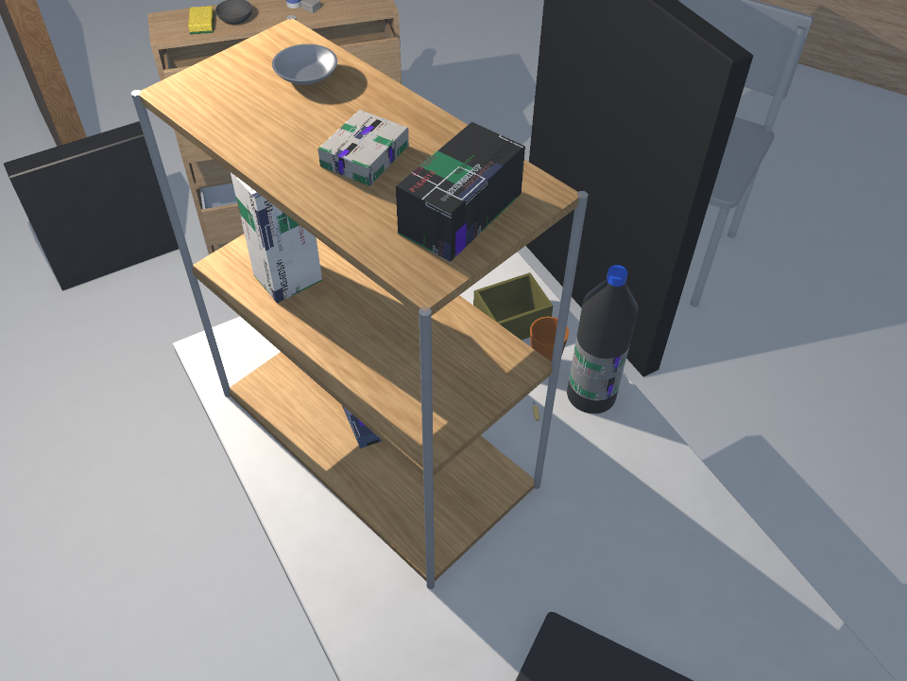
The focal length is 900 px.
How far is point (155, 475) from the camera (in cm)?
256.5
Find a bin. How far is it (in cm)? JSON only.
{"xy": [514, 303], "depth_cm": 174.7}
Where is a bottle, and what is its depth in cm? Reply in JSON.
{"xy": [602, 343], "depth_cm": 144.0}
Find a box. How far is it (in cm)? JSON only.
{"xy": [364, 147], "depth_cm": 101.5}
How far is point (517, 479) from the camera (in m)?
1.484
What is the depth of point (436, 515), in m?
1.439
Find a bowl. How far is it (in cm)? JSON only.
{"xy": [304, 63], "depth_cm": 115.8}
